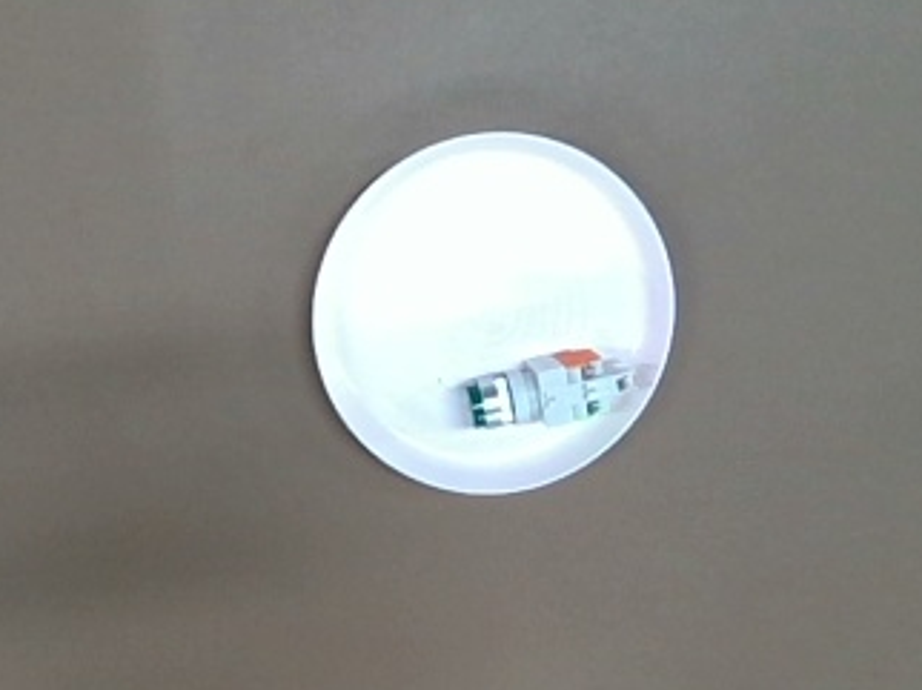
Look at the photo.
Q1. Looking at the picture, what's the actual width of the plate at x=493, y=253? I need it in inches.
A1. About 7.3 in.

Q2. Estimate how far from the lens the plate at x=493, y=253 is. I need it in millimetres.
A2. About 570 mm.

